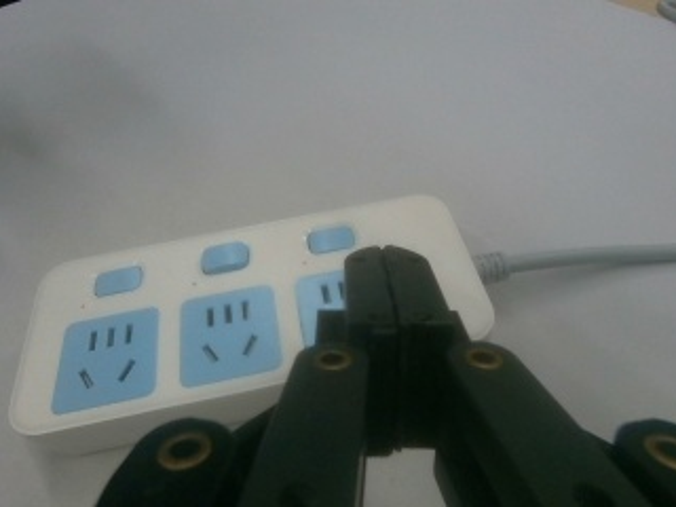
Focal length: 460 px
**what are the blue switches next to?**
the blue sockets

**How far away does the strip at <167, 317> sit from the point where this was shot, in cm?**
The strip at <167, 317> sits about 16.5 cm away.

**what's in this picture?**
a black gripper with its jaws closed is in front of a white power strip with blue sockets and switches, lying on a pale surface.

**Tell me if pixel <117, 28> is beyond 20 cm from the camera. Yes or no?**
Yes

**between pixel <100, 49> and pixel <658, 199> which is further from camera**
That would be pixel <100, 49>.

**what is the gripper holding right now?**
nothing, its jaws are closed

